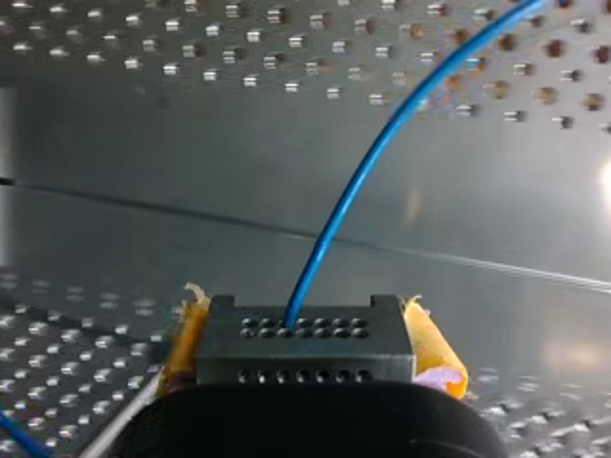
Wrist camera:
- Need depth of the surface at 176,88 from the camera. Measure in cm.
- 28.1 cm.
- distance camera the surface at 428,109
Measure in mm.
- 265 mm.
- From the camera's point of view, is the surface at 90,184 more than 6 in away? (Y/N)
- Y.
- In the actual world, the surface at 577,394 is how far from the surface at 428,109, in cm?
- 15.4 cm.
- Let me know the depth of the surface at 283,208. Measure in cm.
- 28.4 cm.
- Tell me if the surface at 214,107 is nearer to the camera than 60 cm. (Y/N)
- Y.
